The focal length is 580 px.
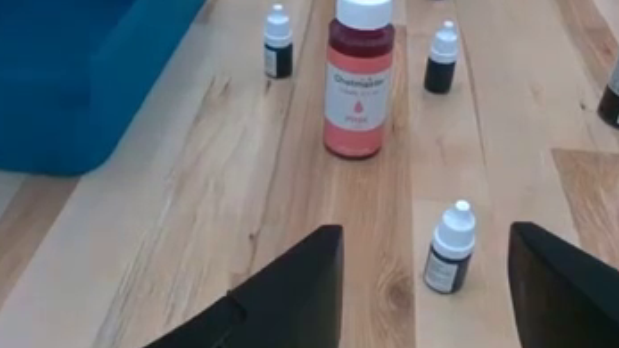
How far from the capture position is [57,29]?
0.441m

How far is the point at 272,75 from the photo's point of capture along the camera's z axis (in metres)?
0.399

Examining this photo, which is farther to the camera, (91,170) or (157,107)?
(157,107)

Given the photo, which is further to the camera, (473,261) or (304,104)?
(304,104)

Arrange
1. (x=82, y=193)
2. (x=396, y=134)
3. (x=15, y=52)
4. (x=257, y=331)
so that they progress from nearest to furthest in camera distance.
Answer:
(x=257, y=331) < (x=82, y=193) < (x=396, y=134) < (x=15, y=52)

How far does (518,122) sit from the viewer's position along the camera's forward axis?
14.47 inches

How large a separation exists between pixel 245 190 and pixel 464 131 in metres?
0.144

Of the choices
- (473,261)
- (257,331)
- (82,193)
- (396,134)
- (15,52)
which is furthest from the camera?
(15,52)

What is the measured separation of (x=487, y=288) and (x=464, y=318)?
22 mm

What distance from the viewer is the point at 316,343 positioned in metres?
0.083

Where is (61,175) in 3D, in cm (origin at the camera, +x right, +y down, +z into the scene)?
(-13.0, 0.1, 32.4)

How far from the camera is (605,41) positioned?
1.489 ft

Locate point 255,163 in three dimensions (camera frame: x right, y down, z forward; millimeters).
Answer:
(-29, -6, 334)

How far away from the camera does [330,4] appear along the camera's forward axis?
19.23 inches

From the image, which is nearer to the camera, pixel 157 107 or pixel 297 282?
pixel 297 282

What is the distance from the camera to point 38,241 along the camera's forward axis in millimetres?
290

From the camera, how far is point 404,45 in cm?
43.9

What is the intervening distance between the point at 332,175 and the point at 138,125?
122 mm

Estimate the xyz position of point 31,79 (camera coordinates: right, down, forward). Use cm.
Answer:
(-12.6, -4.3, 27.8)

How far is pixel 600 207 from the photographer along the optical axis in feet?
1.019

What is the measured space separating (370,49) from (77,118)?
0.148 metres

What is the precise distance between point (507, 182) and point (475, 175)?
19 millimetres

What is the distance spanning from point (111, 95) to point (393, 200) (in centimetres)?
15.9
